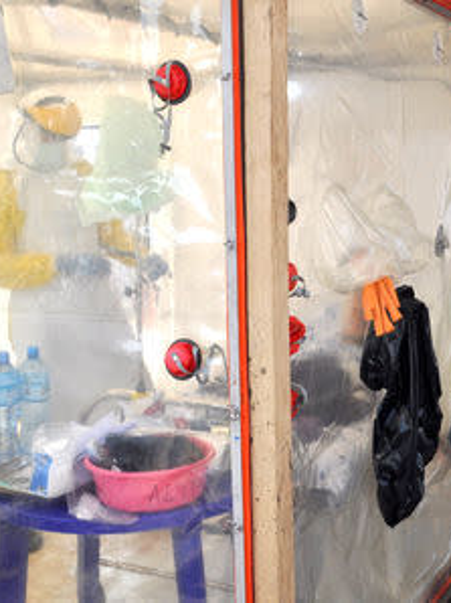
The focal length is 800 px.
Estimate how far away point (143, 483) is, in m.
1.645
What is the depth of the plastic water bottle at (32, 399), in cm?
163.4
